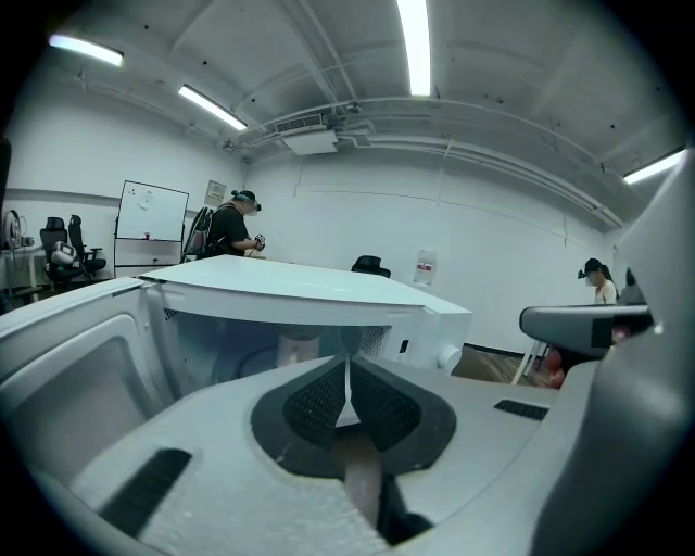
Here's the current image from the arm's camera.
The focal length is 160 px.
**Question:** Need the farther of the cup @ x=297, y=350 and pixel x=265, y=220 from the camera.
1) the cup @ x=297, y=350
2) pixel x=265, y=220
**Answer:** 2

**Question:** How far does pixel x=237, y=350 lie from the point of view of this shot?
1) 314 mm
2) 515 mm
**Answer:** 1

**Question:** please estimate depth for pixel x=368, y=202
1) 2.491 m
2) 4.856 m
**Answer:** 1

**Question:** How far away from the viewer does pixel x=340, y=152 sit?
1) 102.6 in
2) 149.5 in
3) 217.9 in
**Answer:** 1

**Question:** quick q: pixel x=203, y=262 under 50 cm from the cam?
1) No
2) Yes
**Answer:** 2

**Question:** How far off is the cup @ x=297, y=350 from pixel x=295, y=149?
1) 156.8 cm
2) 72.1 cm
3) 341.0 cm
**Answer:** 3

